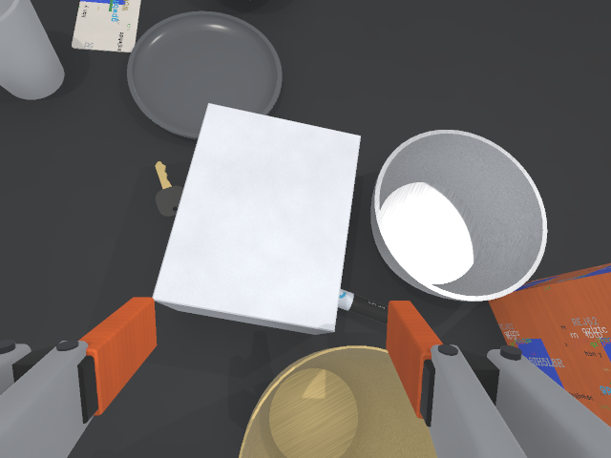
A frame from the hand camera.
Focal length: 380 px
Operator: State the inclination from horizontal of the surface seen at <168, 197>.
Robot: 0 degrees
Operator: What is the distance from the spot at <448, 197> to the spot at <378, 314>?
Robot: 12.9 centimetres
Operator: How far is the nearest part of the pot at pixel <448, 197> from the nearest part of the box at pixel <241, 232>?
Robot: 1.9 centimetres
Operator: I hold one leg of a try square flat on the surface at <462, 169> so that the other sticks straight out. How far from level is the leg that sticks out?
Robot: 19 degrees
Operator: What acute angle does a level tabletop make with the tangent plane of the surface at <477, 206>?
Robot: 67 degrees
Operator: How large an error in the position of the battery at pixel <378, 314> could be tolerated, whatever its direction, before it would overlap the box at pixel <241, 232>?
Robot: 0.6 centimetres
